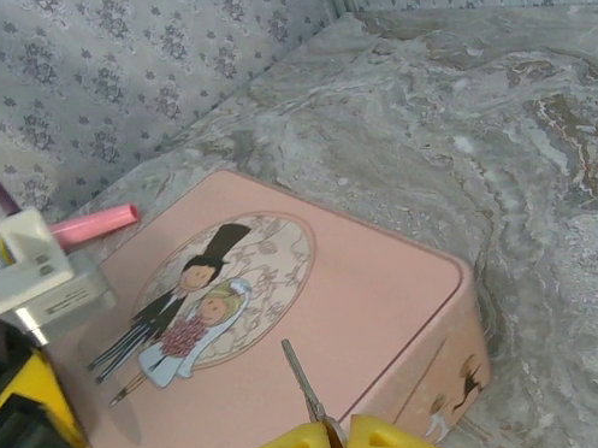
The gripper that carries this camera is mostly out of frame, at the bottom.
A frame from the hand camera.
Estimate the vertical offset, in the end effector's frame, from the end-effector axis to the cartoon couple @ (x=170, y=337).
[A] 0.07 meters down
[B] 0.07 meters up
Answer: A
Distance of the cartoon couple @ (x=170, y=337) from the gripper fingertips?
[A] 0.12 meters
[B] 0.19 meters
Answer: B
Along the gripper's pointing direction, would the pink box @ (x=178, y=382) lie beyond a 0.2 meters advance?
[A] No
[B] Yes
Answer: A
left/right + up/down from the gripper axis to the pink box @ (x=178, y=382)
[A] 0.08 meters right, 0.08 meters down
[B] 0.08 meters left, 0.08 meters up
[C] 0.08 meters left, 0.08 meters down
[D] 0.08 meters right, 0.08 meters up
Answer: C
